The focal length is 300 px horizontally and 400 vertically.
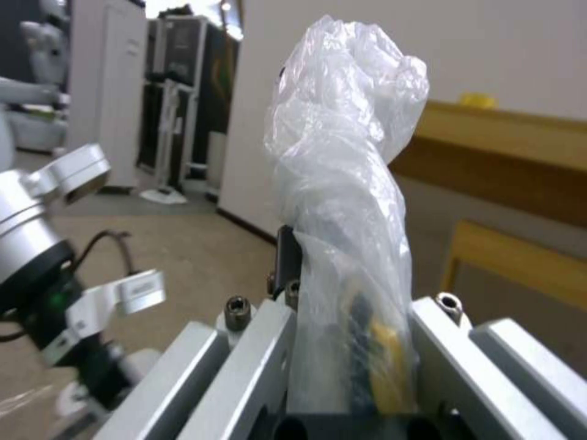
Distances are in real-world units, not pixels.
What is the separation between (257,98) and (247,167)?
1.318ft

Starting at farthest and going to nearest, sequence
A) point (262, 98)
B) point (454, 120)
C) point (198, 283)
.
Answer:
point (262, 98), point (198, 283), point (454, 120)

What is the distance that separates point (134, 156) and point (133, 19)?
2.414 ft

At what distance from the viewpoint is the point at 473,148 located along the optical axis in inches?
41.84

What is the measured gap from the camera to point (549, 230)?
1.233 metres

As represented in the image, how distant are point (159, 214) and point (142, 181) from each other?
1.982 ft

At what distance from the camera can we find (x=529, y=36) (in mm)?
1285

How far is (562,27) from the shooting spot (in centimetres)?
122.4

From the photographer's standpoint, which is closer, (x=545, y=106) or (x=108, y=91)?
(x=545, y=106)

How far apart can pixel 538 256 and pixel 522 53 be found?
0.771 m

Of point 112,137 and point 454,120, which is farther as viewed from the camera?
point 112,137

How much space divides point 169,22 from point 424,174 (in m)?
2.698

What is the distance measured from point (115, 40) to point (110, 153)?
583 mm

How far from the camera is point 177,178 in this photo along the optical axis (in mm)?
2660

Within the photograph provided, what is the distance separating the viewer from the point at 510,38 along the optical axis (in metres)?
1.323

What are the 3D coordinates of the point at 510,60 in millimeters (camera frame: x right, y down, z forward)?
(954, -526, 1325)

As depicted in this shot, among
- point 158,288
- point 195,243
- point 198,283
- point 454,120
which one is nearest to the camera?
point 158,288

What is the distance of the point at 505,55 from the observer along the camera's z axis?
1338 millimetres

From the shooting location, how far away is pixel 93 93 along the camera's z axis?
2.016 m

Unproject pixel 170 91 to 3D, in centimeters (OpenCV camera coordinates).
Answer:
(-105.7, -80.7, 252.5)

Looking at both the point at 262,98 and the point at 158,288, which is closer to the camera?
the point at 158,288

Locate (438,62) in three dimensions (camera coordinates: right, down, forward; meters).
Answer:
(0.717, -0.593, 1.504)

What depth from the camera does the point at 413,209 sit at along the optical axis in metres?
1.562
